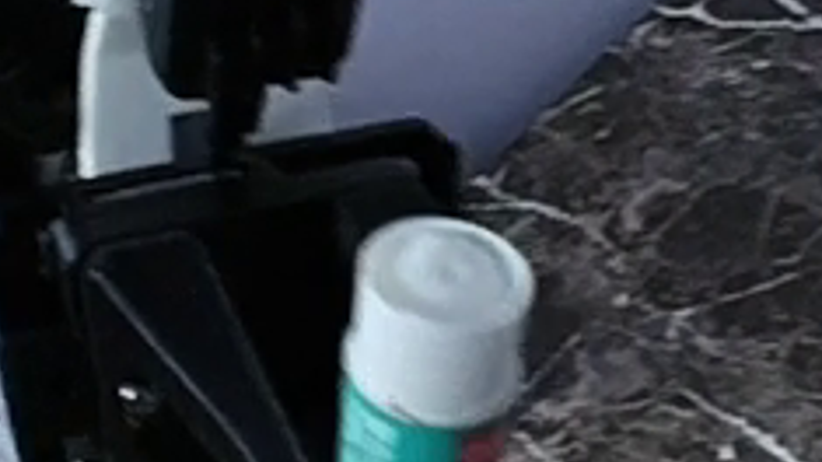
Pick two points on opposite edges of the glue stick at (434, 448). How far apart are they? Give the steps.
Actual span ≈ 2.2 cm
Edge pixels: (340, 438), (496, 456)
Apparent span = √((496 − 340)² + (456 − 438)²) = 157 px
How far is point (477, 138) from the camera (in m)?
0.797
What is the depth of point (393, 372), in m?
0.149
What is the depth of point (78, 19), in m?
0.260
